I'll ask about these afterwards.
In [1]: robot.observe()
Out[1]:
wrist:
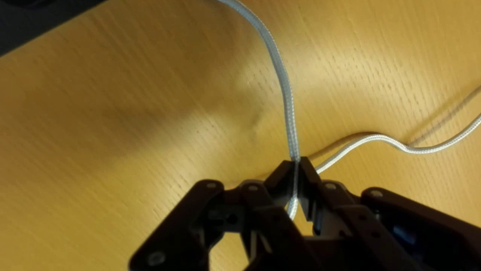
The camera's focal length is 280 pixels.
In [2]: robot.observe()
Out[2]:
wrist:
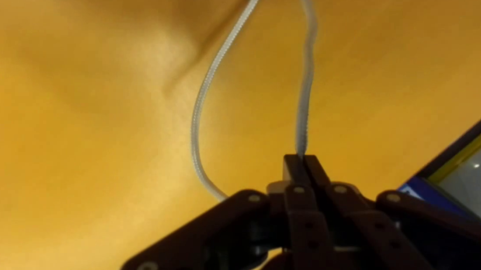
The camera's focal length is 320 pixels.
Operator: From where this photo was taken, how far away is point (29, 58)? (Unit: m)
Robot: 0.221
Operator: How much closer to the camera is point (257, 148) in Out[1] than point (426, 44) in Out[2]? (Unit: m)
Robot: 0.097
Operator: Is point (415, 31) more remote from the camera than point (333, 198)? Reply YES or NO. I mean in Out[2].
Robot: YES
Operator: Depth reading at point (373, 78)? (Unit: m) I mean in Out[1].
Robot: 0.237
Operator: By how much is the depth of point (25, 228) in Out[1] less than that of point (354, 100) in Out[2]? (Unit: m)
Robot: 0.125
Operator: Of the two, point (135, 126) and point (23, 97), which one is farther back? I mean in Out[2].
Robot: point (135, 126)
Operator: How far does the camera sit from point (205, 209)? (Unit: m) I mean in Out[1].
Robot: 0.111
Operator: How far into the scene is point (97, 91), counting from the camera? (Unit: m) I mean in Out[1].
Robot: 0.192
